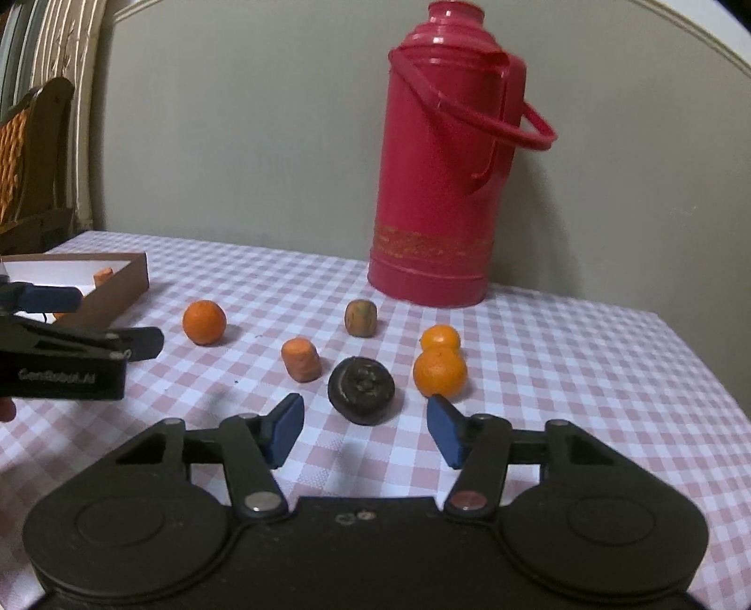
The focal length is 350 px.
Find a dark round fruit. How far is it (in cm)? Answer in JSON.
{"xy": [360, 391], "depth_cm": 21.3}
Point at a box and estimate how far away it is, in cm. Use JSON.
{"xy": [118, 286], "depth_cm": 29.5}
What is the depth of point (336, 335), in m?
0.314
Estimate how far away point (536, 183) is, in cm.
43.7
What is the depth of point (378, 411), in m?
0.212
